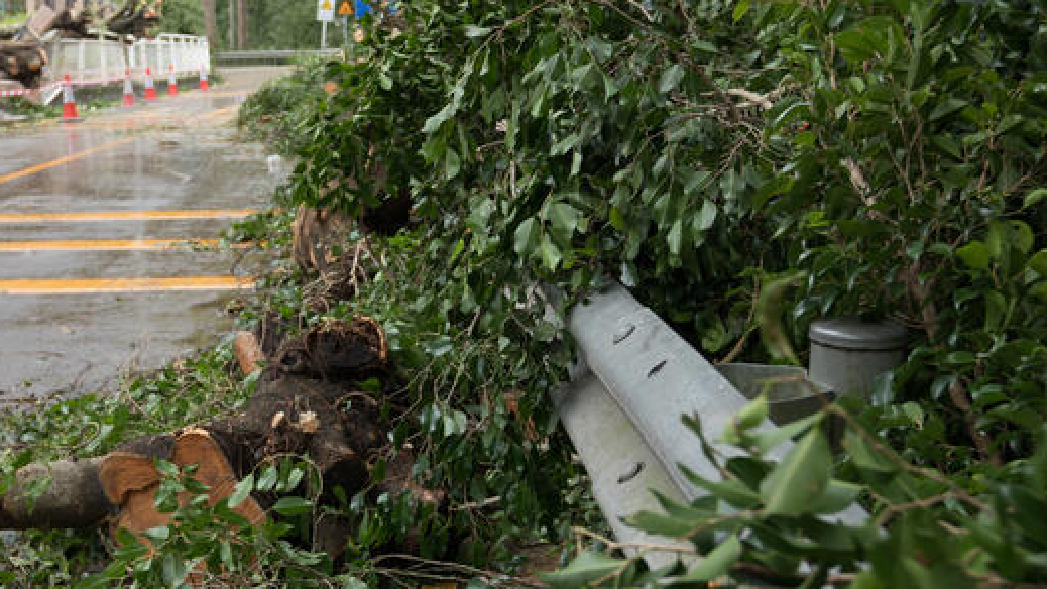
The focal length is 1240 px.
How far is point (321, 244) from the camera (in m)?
6.16
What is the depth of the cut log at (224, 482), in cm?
313.7
